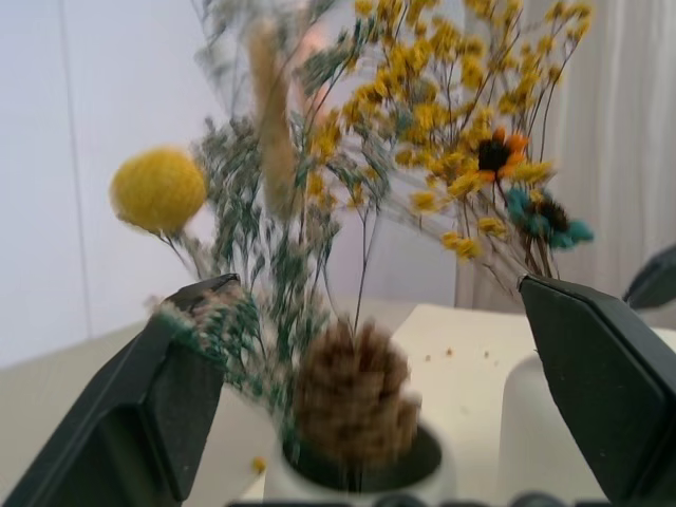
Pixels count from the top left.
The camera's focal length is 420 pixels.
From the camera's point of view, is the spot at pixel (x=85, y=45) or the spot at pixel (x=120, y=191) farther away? the spot at pixel (x=85, y=45)
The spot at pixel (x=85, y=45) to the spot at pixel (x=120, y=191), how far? 54.1 centimeters
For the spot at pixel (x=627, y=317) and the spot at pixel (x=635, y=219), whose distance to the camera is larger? the spot at pixel (x=635, y=219)
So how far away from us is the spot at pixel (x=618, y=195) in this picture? 108.2 centimeters
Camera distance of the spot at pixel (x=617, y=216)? 109.7 centimeters
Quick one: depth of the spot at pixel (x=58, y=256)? 52.2 centimeters
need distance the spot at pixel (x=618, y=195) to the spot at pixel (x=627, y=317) 122.8 centimeters
